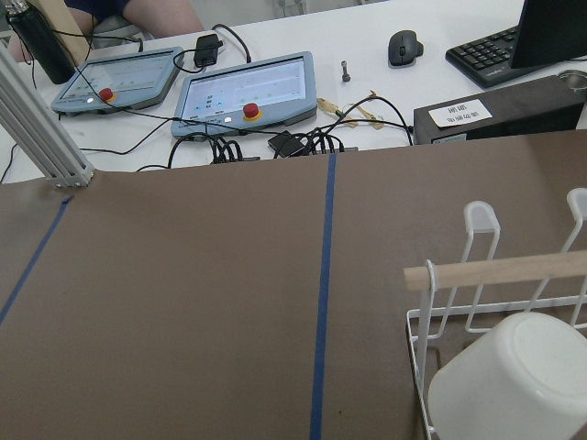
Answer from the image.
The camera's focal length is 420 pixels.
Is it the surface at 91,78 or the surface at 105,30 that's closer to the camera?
the surface at 91,78
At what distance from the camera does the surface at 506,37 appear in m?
0.843 m
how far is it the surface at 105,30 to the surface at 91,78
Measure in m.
0.493 m
